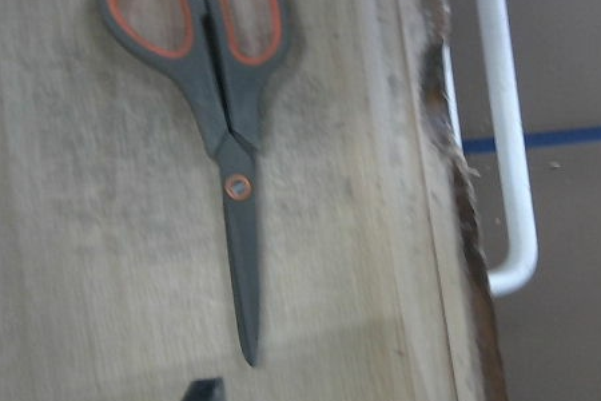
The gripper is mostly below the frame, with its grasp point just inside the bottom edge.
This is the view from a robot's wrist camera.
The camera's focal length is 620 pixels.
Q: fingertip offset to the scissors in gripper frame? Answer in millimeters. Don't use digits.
Left seventy millimetres, up ninety-nine millimetres and forward one hundred twenty millimetres
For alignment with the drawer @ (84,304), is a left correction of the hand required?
Yes
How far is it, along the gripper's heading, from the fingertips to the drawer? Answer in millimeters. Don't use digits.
One hundred two millimetres
